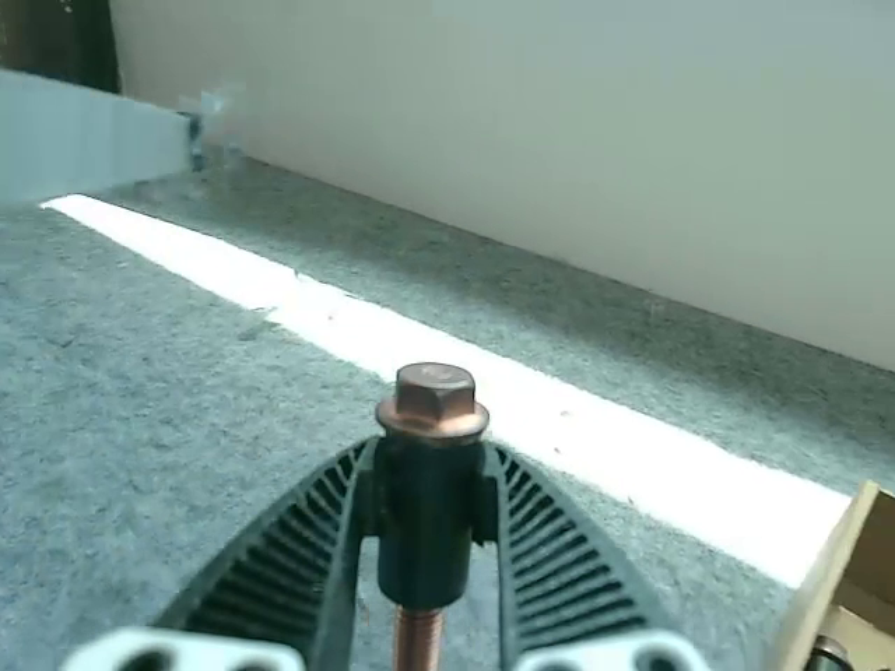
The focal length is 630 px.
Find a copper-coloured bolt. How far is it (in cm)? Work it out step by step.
Location: (434, 408)
Edge pixels: (395, 392), (489, 417)
Apparent span = √((489 - 395)² + (417 - 392)²) = 97 px
Actual span ≈ 1.8 cm
Distance = focal length · actual span / apparent span = 630 · 1.8 / 97 = 11.7 cm
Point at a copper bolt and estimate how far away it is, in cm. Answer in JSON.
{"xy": [417, 628], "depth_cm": 12.7}
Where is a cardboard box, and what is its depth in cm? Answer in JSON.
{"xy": [843, 601], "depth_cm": 25.8}
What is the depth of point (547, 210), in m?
0.490
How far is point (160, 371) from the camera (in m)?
0.333
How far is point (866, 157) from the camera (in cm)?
37.2
